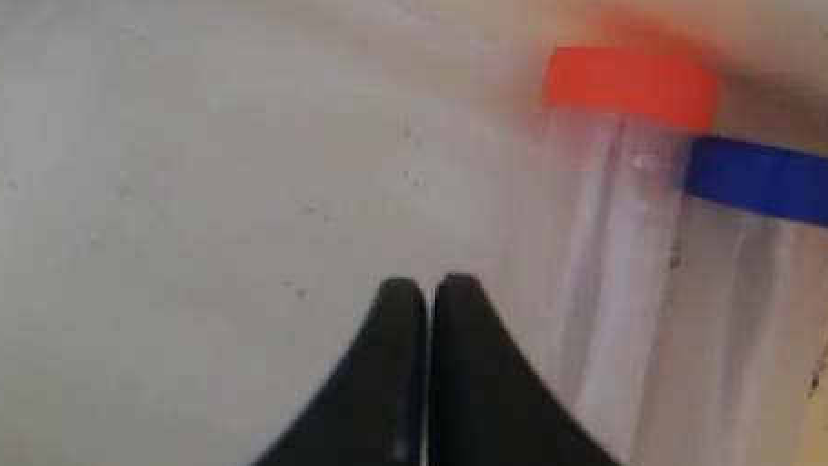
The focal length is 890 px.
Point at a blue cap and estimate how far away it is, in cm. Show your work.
Position in the image: (776, 182)
Endpoints: (770, 217), (784, 149)
Size in pixels = sqrt((784 - 770)^2 + (217 - 149)^2) = 69 px
Physical size ≈ 1.4 cm
Distance = focal length * physical size / size in pixels = 890 * 1.4 / 69 = 18.1 cm
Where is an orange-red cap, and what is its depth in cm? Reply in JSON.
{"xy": [630, 84], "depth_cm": 17.8}
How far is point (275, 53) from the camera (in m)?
0.188
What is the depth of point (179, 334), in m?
0.184
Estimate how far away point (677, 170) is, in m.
0.189
